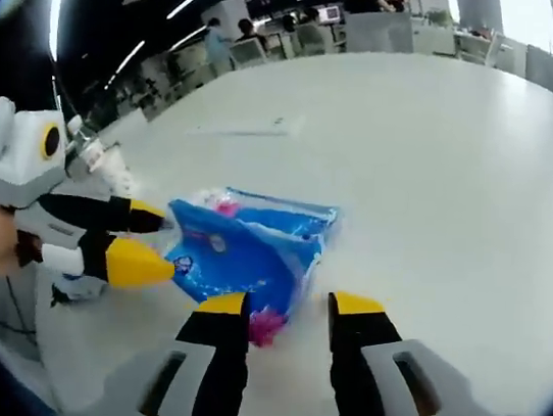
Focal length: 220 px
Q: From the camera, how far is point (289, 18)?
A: Point (289, 18) sits 91.8 inches from the camera.
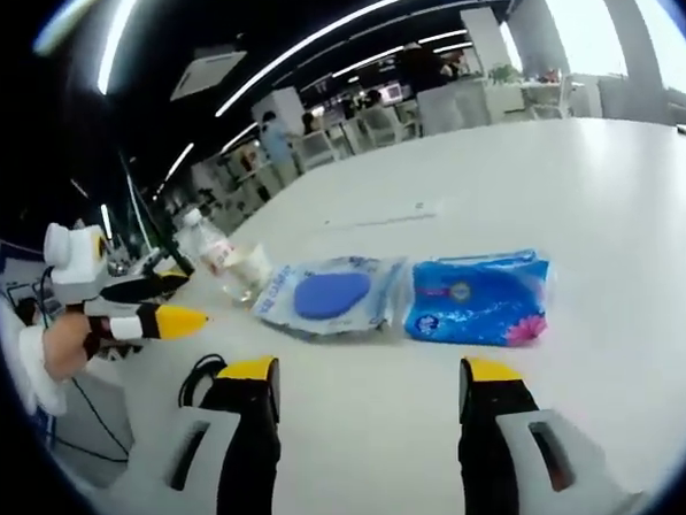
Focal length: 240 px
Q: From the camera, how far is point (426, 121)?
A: Point (426, 121) sits 50.1 inches from the camera.
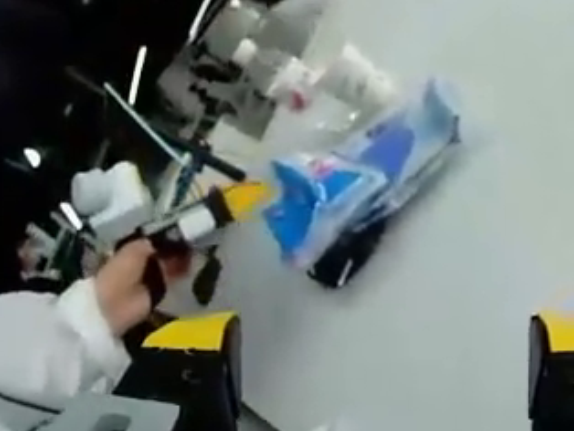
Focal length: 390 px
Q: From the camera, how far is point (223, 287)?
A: Point (223, 287) sits 27.3 inches from the camera.
